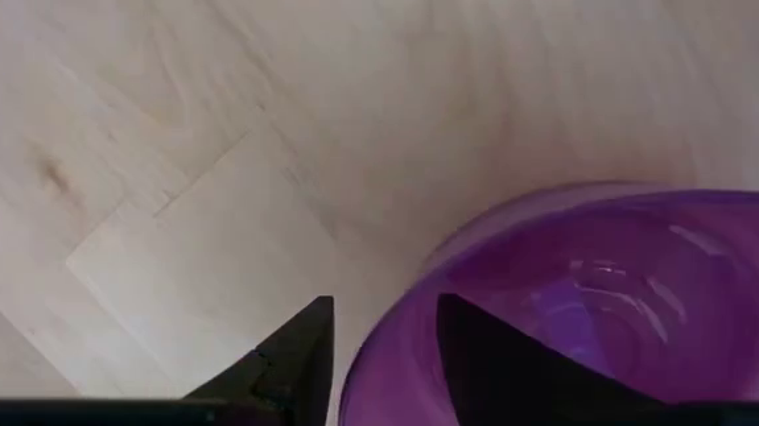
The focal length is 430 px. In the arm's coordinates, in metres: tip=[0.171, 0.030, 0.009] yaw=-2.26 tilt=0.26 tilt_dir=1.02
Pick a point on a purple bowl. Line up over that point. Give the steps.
Purple bowl: at (578, 302)
Going straight down, the gripper lands at: (397, 271)
Gap right in the picture ~ 0.052 m
Gap up in the picture ~ -0.004 m
Picture right, in the arm's axes = (cos(yaw), sin(yaw)) = (cos(-2.26), sin(-2.26)) = (-0.636, -0.772)
Picture up, in the arm's axes = (-sin(yaw), cos(yaw)) = (0.772, -0.636)
Move = gap right * picture right + gap up * picture up = 0.052 * (-0.636, -0.772) + (-0.004) * (0.772, -0.636) = (-0.036, -0.038) m
Goal = tip + move = (0.171, 0.030) + (-0.036, -0.038) = (0.135, -0.008) m
Length of the move = sqrt((-0.036)**2 + (-0.038)**2) = 0.052 m
Lined up already (within 0.02 m)? 0.052 >= 0.02, so no
